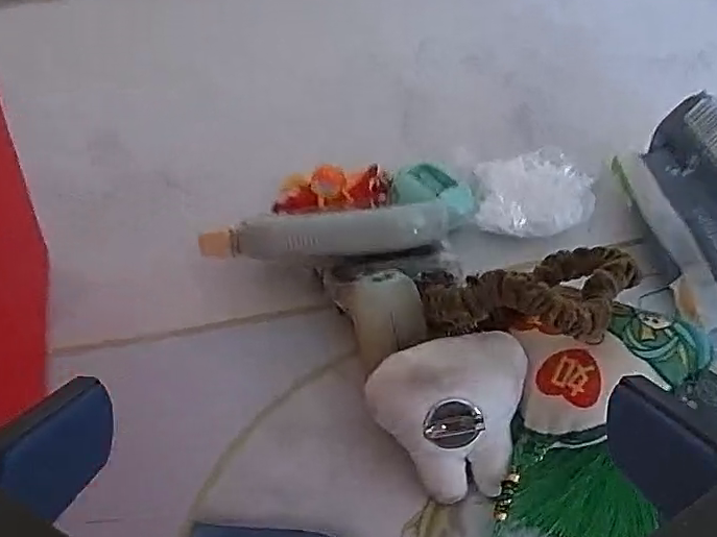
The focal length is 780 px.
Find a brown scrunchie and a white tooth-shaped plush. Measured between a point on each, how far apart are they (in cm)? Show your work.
Brown scrunchie: pixel (494, 300), depth ≈ 25.5 cm
White tooth-shaped plush: pixel (448, 398), depth ≈ 24.5 cm
Gap in the image plane ≈ 3.4 cm
Depth gap = 25.5 − 24.5 = 1.0 cm
Distance = √(gap in the image plane² + depth gap²) = √(3.4² + 1.0²) = 3.5 cm
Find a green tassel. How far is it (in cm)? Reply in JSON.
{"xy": [575, 497], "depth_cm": 25.2}
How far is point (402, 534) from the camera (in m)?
0.245
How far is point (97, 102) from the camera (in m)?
0.422
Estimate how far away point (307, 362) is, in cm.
29.7
